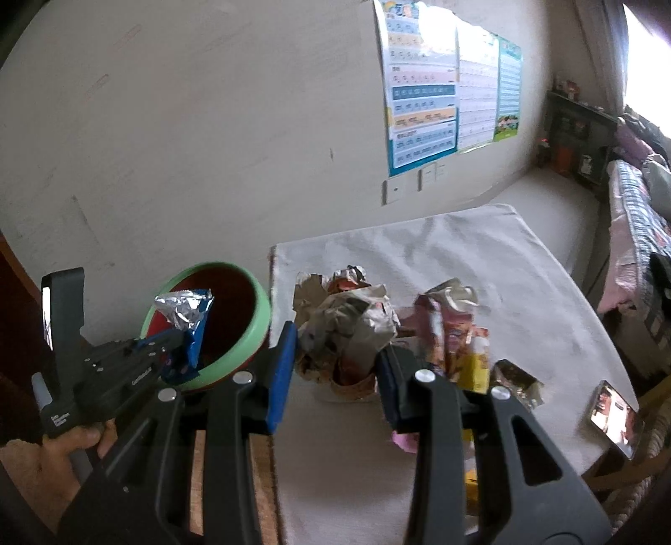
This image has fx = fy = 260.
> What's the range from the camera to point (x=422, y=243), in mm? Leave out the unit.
439
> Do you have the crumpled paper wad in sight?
Yes
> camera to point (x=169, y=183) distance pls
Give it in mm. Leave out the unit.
417
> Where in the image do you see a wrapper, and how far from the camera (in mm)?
(x=187, y=312), 245 millimeters
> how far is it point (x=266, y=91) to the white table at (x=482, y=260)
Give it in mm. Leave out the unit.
523
